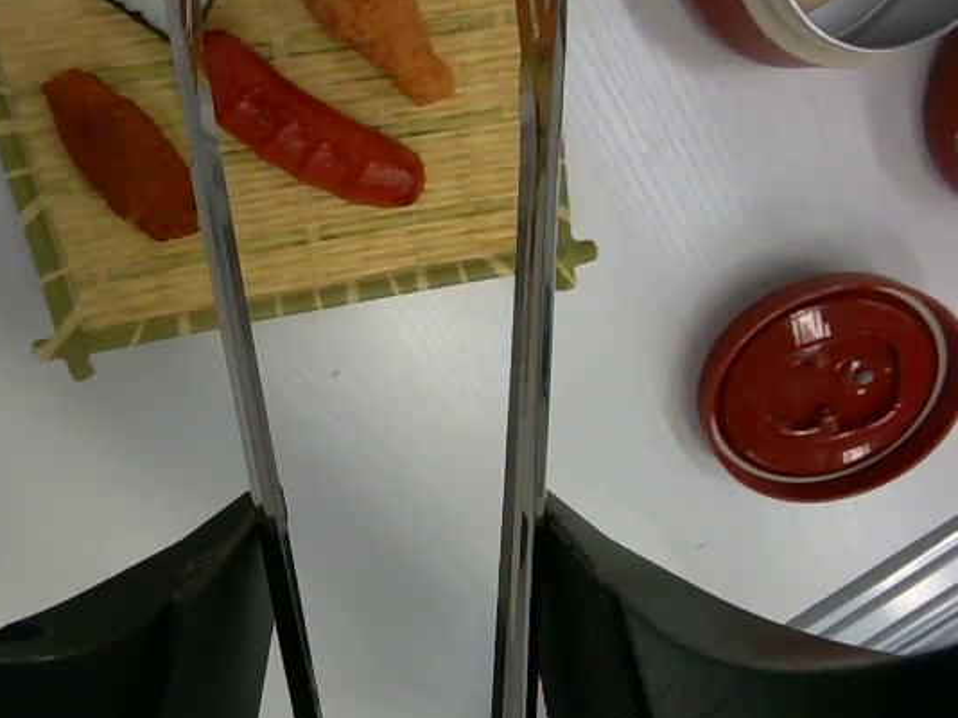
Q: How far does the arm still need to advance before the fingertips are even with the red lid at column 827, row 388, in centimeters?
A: 14.9 centimeters forward.
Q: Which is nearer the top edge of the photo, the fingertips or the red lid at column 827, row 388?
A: The red lid at column 827, row 388 is closer to the top edge than the fingertips.
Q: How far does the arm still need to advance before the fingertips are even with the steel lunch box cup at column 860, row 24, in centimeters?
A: 22.5 centimeters forward.
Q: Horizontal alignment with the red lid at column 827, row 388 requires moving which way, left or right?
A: Right, I think.
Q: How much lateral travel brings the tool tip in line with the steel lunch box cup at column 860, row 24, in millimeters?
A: For the steel lunch box cup at column 860, row 24: 188 millimeters to the right.
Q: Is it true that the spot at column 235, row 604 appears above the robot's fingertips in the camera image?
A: No.
